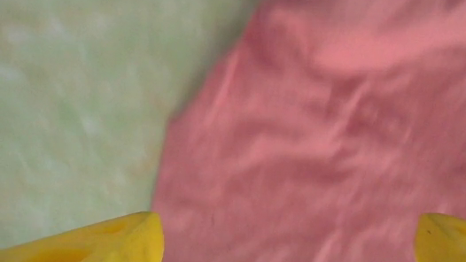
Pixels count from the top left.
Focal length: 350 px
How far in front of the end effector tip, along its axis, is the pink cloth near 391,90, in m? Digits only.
0.119

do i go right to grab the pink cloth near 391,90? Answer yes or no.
Yes

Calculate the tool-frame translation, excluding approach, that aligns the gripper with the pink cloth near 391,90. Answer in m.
right by 0.062, down by 0.025

